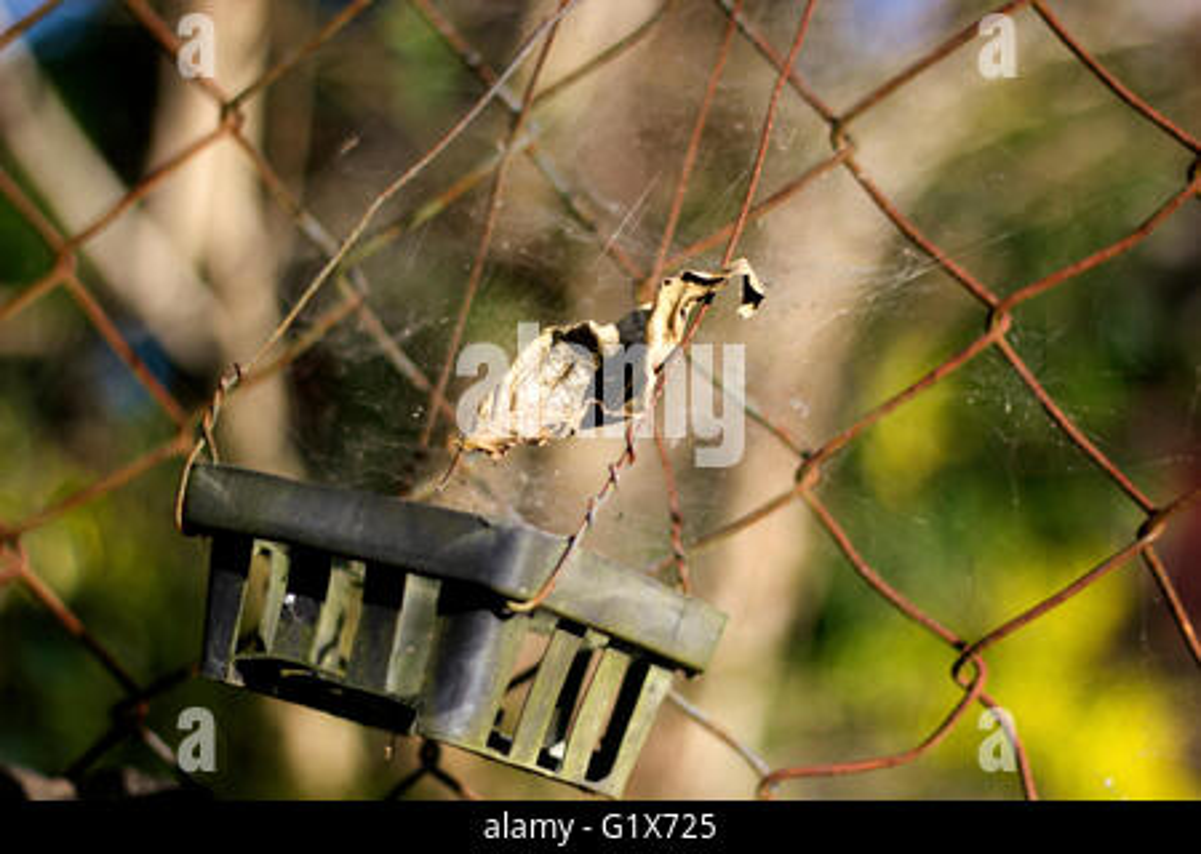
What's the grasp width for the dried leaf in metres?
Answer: 0.03 metres
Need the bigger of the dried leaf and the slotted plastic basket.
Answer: The slotted plastic basket
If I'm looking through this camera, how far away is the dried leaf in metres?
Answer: 0.52 metres
